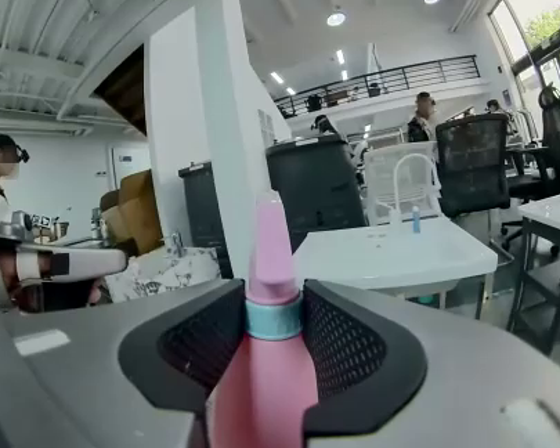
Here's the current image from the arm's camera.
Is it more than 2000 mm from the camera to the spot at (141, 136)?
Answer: yes
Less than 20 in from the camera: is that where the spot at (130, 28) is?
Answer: no
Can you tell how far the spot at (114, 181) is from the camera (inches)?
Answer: 134.1 in
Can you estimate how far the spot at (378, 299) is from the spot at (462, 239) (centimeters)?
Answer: 83.0 cm
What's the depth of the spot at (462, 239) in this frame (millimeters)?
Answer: 633 mm
